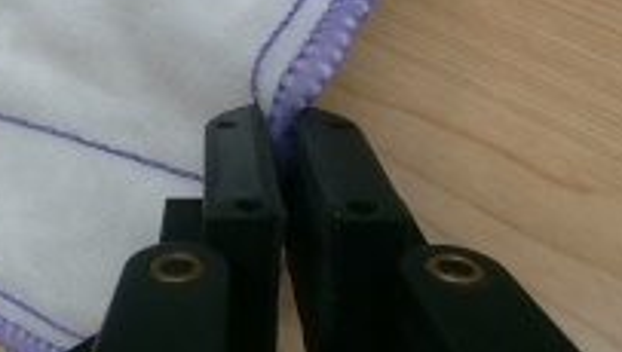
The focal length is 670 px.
**Question:** The spot at [617, 246] and the cloth at [26, 44]: distance?
**Answer:** Approximately 13 centimeters.

**Question:** Say the depth of the cloth at [26, 44].
**Answer:** Approximately 14 centimeters.

**Question:** Guess how far the spot at [157, 130] is from the lens.
**Answer:** Approximately 14 centimeters.

**Question:** So how far away from us is the spot at [497, 301] in this picture?
**Answer:** Approximately 7 centimeters.

**Question:** Camera-to-spot at [611, 215] range?
**Answer:** Approximately 15 centimeters.

**Question:** So how far away from us is the spot at [617, 246] in this picture?
**Answer:** Approximately 15 centimeters.

